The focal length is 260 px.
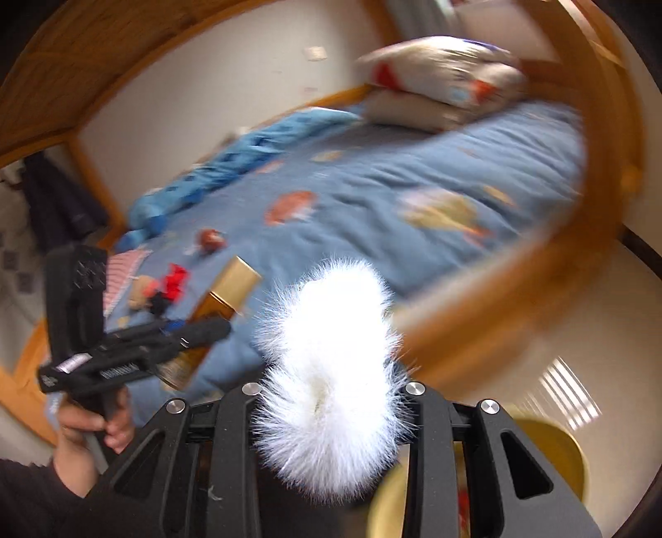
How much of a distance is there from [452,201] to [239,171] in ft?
3.663

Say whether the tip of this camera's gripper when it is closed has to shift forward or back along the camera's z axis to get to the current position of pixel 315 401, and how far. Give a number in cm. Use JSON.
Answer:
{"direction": "back", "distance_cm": 6.4}

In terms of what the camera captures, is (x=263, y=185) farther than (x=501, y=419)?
Yes

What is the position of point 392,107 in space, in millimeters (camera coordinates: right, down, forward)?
(216, -590, 717)

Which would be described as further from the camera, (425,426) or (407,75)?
(407,75)

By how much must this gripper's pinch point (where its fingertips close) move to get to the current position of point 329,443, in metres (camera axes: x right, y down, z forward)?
(-0.001, 0.008, -0.072)

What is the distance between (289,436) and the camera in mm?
63

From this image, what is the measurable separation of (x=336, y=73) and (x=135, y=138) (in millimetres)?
1260

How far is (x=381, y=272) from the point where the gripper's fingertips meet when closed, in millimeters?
201

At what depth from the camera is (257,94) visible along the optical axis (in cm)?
111.7

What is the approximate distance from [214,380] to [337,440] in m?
0.302

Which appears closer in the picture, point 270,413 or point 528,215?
point 270,413

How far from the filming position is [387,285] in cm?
30.7

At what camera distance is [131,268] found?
2.580ft

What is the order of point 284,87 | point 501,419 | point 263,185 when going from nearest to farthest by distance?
point 501,419
point 263,185
point 284,87

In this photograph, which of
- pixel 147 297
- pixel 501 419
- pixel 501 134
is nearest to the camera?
pixel 501 419

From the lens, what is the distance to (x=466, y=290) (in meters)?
0.293

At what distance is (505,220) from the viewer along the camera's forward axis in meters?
0.289

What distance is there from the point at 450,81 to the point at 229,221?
754mm

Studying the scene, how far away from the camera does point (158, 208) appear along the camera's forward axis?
1080mm

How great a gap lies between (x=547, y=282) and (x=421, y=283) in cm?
28.3

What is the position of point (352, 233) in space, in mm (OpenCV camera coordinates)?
(34, -68, 384)

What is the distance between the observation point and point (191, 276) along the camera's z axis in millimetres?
505

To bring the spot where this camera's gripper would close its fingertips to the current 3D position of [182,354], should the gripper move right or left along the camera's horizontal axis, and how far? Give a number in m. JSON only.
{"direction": "left", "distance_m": 0.116}

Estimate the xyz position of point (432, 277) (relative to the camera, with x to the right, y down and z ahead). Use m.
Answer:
(0.127, -0.001, 0.298)

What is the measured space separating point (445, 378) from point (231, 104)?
1549 millimetres

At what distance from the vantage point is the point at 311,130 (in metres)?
1.138
